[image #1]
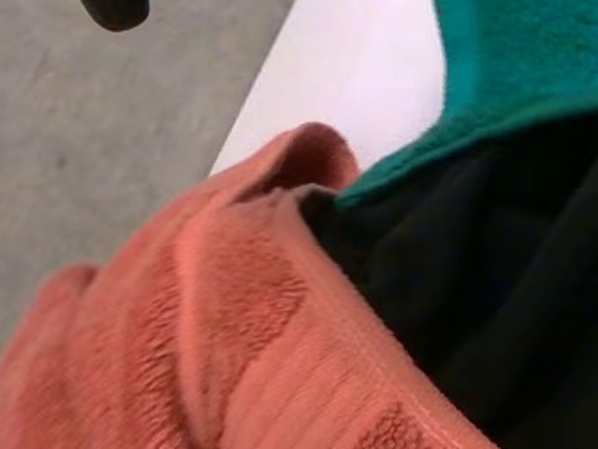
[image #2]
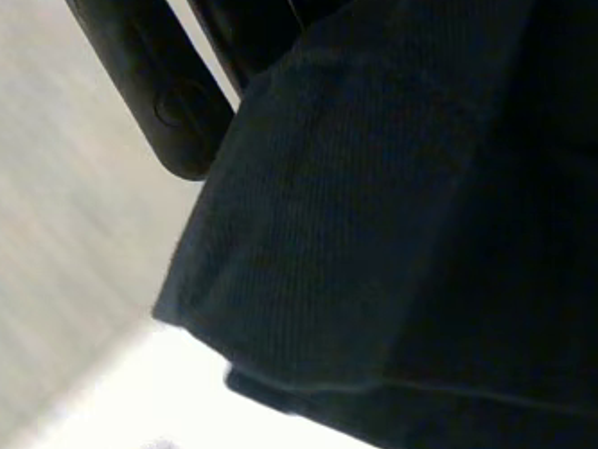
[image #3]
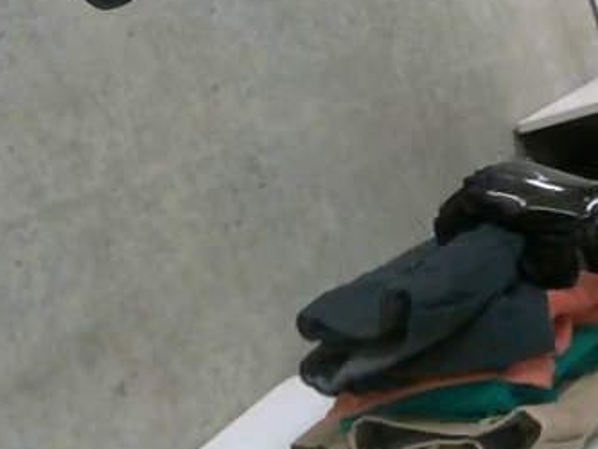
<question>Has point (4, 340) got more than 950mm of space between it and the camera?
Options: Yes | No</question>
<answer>No</answer>
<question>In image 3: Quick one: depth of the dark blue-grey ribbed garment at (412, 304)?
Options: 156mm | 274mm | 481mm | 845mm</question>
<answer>481mm</answer>
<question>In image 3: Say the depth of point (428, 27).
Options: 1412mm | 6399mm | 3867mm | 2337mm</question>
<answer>1412mm</answer>
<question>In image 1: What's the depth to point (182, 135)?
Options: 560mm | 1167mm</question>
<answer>560mm</answer>
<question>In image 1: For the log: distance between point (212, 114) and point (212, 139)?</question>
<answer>20mm</answer>
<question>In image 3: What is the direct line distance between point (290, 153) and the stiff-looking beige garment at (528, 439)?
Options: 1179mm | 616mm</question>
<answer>616mm</answer>
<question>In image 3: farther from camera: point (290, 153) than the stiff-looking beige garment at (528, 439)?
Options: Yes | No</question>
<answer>Yes</answer>
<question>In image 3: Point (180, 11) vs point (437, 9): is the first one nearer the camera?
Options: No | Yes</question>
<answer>Yes</answer>
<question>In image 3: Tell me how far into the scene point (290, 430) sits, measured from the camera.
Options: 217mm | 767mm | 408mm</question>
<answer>767mm</answer>
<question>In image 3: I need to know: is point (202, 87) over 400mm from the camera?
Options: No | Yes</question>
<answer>Yes</answer>
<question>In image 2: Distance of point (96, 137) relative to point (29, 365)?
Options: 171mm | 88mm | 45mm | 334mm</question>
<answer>171mm</answer>
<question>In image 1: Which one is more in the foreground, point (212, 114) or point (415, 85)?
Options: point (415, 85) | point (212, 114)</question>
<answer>point (415, 85)</answer>
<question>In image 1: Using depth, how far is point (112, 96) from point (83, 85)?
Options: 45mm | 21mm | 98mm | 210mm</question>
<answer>21mm</answer>
